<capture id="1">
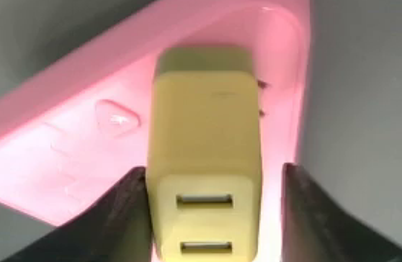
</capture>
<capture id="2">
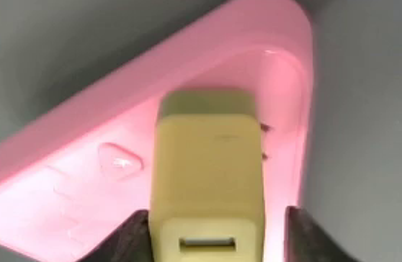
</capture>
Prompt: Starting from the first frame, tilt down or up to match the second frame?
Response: Up

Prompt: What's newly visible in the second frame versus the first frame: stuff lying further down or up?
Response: Up

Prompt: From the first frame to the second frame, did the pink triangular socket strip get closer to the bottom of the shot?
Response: Yes

